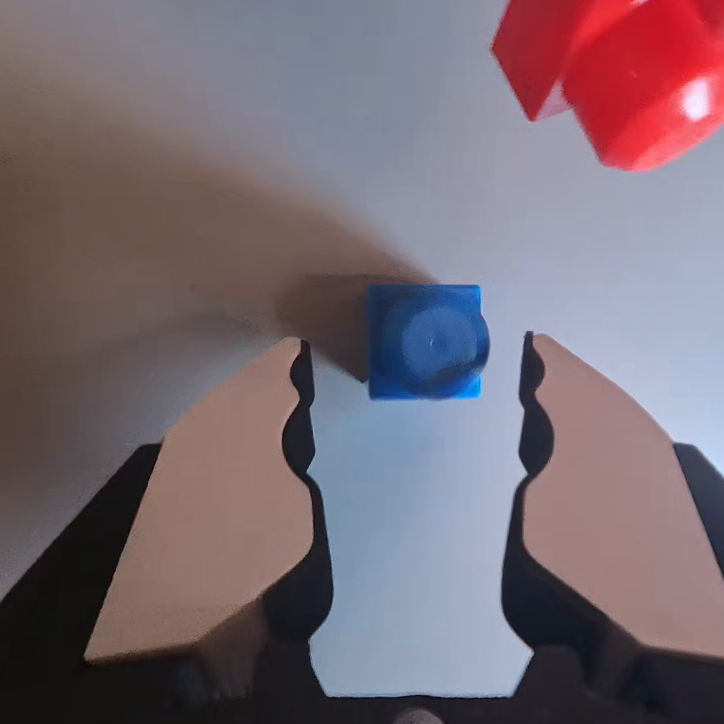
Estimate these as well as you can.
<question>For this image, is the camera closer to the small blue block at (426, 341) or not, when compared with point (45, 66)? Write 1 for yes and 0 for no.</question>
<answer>1</answer>
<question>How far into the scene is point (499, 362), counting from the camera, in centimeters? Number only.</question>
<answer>18.1</answer>
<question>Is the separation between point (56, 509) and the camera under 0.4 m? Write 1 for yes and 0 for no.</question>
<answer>1</answer>
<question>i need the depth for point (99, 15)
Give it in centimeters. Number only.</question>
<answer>17.1</answer>
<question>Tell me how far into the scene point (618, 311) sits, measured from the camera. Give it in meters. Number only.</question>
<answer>0.181</answer>
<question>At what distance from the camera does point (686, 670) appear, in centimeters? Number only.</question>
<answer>5.4</answer>
